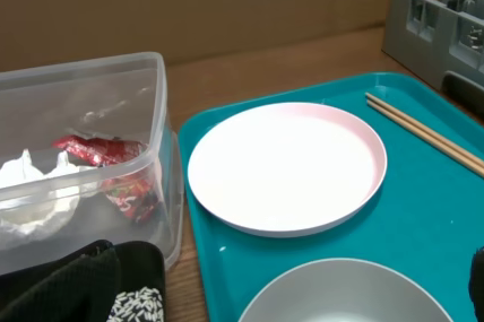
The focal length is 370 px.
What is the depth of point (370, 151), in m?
0.36
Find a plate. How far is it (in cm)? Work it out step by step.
Pixel: (286, 170)
Opposite edges: (188, 170), (385, 170)
Span in pixels = 385 − 188 = 197 px
Actual span ≈ 18.1 cm
Distance from the camera = focal length × actual span / span in pixels = 370 × 18.1 / 197 = 34.0 cm
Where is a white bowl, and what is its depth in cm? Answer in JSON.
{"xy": [338, 295], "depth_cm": 23.0}
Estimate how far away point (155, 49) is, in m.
0.57
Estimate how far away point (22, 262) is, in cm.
23.6
